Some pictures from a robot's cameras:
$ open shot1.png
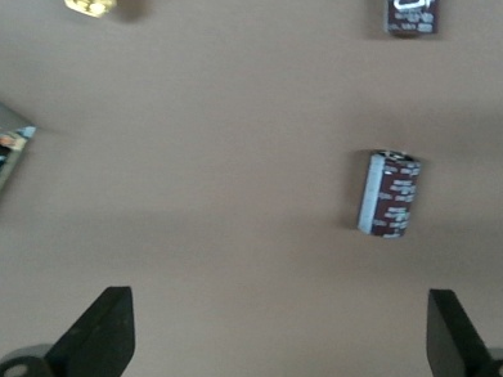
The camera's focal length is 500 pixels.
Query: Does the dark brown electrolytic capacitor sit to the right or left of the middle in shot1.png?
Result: right
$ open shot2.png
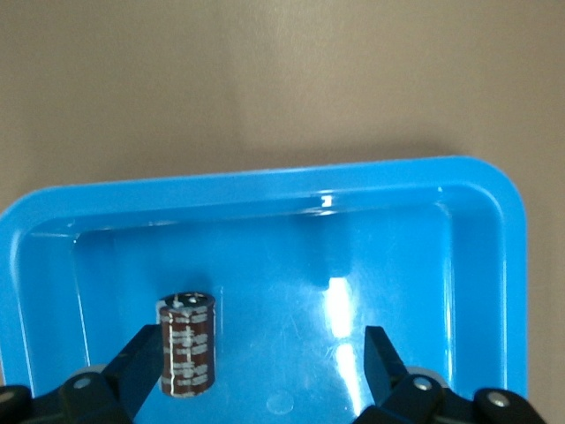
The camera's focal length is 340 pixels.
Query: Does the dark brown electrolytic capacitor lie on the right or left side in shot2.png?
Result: left
